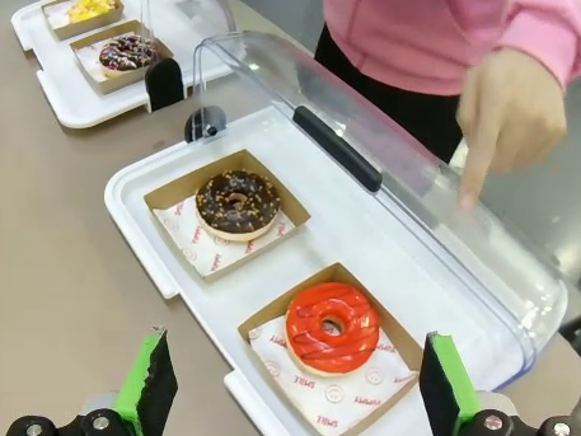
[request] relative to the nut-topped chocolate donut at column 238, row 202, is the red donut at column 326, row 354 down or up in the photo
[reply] Down.
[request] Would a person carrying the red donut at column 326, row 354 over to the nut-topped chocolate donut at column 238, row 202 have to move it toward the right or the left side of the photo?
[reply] Left.
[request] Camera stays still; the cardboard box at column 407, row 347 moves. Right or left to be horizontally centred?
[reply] Left.
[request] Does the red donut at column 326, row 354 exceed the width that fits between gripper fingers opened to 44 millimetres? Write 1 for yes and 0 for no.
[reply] 1
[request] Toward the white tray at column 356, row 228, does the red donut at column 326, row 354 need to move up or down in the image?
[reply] Up.
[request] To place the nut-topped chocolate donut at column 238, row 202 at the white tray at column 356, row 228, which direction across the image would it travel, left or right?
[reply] Right.
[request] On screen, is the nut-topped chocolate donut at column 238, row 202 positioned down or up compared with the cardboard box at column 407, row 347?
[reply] Up.
